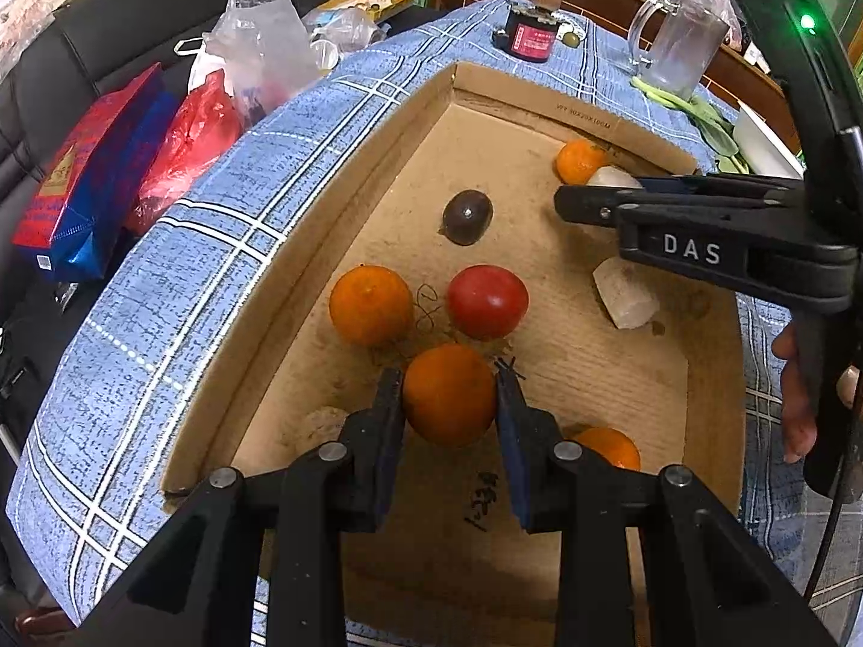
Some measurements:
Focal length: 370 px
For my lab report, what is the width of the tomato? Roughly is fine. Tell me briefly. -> 0.03 m or so.
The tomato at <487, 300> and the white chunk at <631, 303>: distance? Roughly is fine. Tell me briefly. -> Close to 0.07 m.
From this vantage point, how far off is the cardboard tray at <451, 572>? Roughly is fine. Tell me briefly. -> 0.11 m or so.
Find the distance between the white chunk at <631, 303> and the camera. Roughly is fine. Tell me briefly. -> About 0.16 m from the camera.
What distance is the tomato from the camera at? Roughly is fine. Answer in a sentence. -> The camera is 0.14 m from the tomato.
